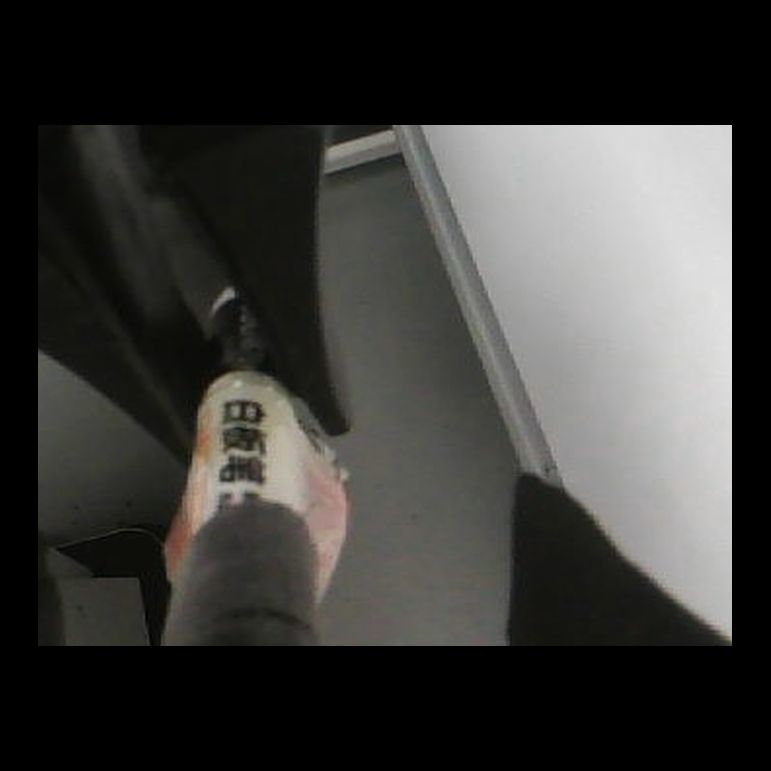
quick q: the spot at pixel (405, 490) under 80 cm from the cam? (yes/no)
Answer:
no
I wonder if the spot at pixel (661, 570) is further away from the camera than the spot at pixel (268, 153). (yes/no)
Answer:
yes
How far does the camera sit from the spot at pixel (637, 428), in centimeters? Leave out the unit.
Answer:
39.8
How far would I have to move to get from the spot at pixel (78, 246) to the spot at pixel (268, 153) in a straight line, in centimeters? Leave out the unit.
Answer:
3.1
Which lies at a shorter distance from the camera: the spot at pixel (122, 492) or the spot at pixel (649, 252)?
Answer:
spot at pixel (649, 252)
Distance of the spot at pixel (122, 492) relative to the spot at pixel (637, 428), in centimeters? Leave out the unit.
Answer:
84.9
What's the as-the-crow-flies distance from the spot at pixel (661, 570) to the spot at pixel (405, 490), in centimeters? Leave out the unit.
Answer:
77.3
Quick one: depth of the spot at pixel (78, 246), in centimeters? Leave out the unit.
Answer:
13.3
